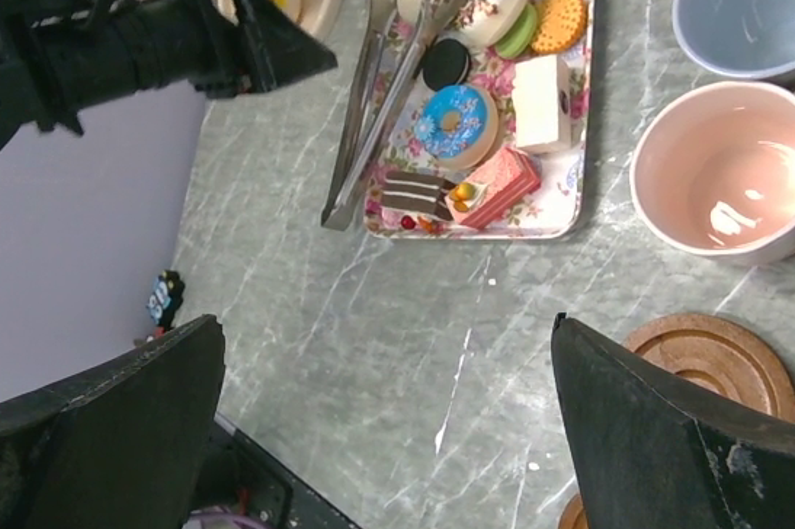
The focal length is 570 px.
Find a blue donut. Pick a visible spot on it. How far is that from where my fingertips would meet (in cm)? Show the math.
Where the fingertips would meet: pixel (386, 328), depth ~ 14.9 cm
Blue donut: pixel (462, 99), depth ~ 45.3 cm
Ahead = object depth - fingertip depth = 45.3 - 14.9 = 30.4 cm
Right of the fingertips ~ 4.9 cm
Down from the fingertips ~ -14.4 cm
Total distance = sqrt(ahead**2 + right**2 + down**2) = sqrt(30.4**2 + 4.9**2 + (-14.4)**2) = 34.0 cm
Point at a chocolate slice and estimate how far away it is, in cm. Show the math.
Pixel: (414, 194)
Edges: (415, 213), (423, 174)
Size in the image = sqrt((423 - 415)**2 + (213 - 174)**2) = 40 px
Real size ~ 3.3 cm
Distance = focal length * real size / size in the image = 570 * 3.3 / 40 = 47.0 cm
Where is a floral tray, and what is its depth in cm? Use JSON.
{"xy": [547, 212], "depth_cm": 43.1}
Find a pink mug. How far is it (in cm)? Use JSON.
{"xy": [727, 173], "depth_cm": 35.0}
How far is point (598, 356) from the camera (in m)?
0.112
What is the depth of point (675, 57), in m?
0.384
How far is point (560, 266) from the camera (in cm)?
42.4
